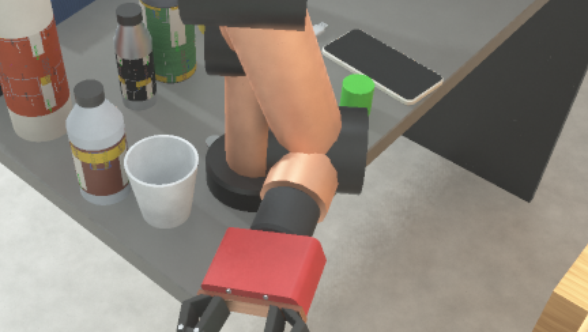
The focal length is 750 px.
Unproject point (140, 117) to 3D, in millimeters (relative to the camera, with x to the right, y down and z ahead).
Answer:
(-192, -60, 929)

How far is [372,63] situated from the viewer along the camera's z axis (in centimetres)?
101.6

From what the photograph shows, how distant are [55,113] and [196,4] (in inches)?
15.95

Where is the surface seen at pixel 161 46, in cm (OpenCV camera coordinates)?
(-16.6, -14.9, 93.4)

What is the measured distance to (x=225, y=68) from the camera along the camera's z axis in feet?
2.32

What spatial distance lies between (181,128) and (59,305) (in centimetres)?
91.2

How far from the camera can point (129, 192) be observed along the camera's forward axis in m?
0.84

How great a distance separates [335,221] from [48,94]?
1.13 metres

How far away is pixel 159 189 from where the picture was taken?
74.4 centimetres

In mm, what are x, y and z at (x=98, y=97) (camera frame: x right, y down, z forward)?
(-195, -69, 740)

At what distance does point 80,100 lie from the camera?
73.7 cm

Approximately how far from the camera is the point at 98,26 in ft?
3.49

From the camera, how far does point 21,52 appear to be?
31.38 inches

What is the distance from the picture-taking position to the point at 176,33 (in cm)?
92.3

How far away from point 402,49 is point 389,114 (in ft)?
0.46

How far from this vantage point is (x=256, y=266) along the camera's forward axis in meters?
0.62
